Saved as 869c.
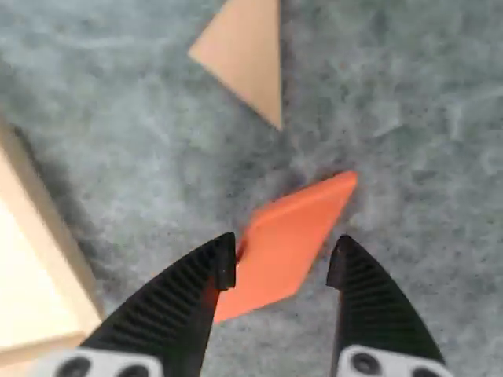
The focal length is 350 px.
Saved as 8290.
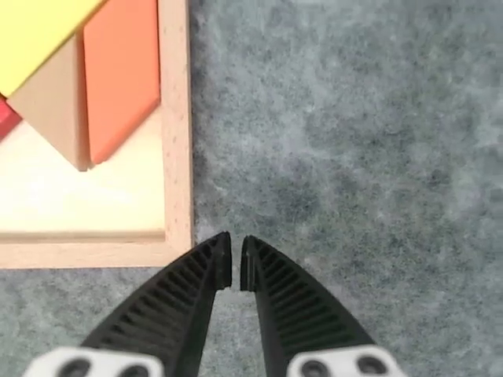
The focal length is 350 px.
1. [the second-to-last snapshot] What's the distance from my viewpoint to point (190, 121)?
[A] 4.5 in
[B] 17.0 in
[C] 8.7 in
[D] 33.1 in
A
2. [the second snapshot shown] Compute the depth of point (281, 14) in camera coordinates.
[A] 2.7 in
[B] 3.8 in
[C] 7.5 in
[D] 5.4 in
D
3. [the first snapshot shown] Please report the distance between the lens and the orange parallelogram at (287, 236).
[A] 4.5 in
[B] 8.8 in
A
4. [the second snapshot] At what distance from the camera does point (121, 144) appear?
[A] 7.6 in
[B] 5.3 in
B
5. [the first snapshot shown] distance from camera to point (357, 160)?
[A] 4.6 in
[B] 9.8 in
A
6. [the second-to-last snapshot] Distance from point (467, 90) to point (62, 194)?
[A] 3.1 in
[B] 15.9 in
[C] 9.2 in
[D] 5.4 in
D
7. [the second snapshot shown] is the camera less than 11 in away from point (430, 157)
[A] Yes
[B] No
A
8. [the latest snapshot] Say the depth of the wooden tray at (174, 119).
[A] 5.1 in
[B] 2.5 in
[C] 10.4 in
A
